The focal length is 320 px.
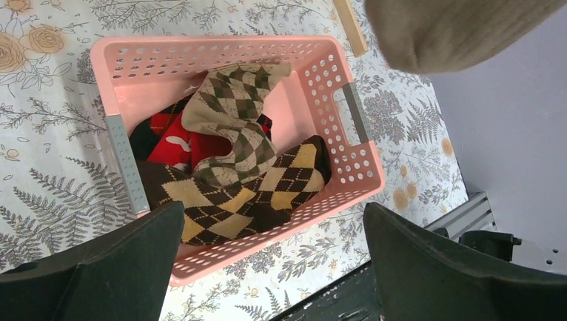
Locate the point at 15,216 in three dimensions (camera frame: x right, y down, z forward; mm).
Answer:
(-227, 48, 262)

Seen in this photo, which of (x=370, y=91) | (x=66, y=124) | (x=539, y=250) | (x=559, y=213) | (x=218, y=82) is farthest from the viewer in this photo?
(x=559, y=213)

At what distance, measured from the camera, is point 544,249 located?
1.300 feet

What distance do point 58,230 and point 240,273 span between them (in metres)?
0.186

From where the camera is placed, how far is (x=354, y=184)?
1.438ft

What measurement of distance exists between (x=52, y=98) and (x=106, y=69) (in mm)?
92

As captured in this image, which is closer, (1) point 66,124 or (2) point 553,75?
(1) point 66,124

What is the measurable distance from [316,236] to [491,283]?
0.383 meters

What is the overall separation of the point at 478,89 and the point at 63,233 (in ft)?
2.560

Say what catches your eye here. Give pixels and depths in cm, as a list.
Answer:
- red sock [178,146]: 32.7 cm

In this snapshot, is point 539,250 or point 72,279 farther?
point 539,250

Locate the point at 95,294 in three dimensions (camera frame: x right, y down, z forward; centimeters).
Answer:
(-4.7, 3.3, 7.7)

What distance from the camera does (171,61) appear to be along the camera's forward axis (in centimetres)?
32.0

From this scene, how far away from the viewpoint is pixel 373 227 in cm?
13.7

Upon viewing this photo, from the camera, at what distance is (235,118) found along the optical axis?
342 mm

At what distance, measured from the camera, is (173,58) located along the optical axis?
31.7cm

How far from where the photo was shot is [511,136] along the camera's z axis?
67.1cm

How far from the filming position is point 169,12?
38.5 cm
